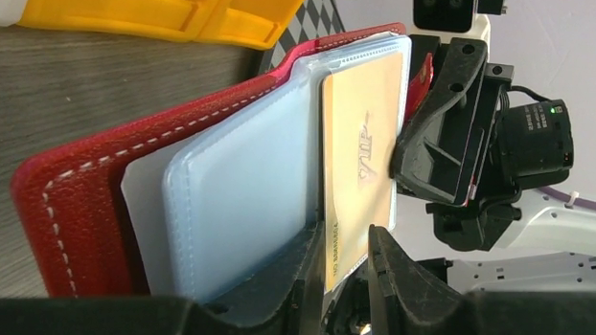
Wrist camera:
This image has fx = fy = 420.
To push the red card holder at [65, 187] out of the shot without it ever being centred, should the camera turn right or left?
right
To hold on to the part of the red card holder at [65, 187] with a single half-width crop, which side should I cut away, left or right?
right
